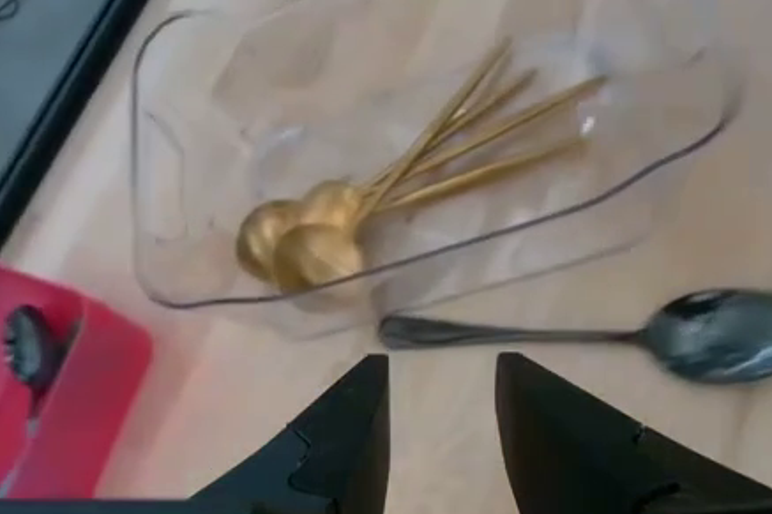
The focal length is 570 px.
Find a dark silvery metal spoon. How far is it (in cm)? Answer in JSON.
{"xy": [725, 338], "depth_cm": 25.5}
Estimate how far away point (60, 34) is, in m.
1.881
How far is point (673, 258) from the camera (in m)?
0.291
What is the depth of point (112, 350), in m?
0.330
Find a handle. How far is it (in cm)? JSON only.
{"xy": [407, 332], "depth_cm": 31.8}
